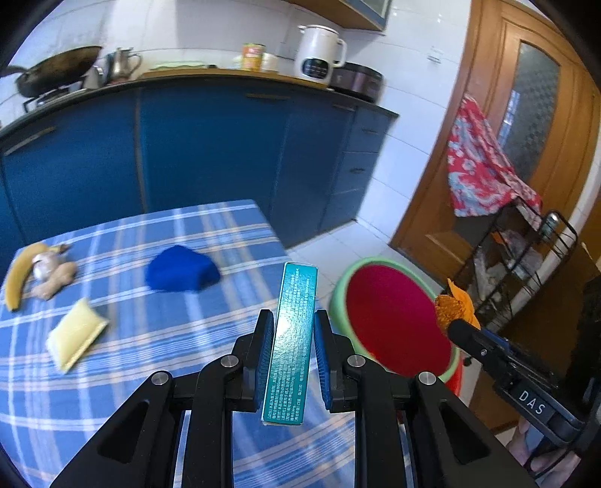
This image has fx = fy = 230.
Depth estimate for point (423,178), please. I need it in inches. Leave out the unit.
43.1
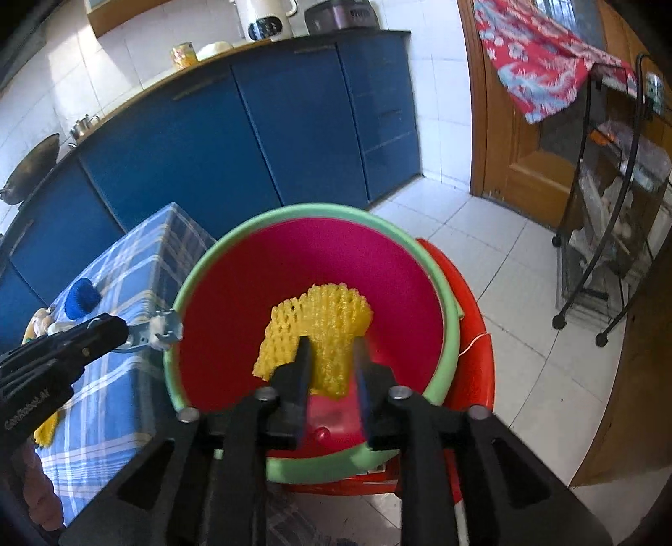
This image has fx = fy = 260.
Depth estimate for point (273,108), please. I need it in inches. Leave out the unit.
24.9
